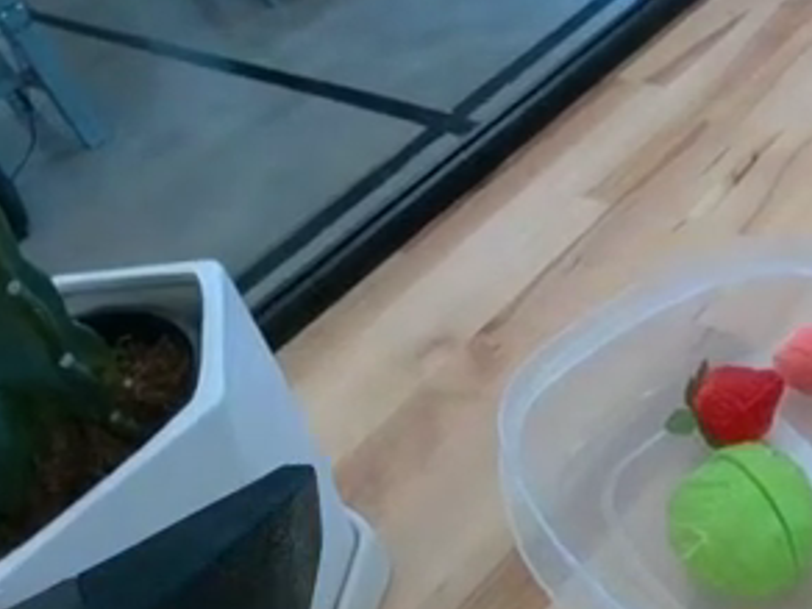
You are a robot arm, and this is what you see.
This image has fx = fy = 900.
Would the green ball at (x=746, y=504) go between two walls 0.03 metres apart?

no

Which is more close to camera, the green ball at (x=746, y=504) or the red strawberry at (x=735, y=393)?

Should be the green ball.

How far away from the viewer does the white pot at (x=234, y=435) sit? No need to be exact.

Maybe 0.26 metres.

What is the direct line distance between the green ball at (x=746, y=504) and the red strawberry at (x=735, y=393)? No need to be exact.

It comes to 0.06 metres.

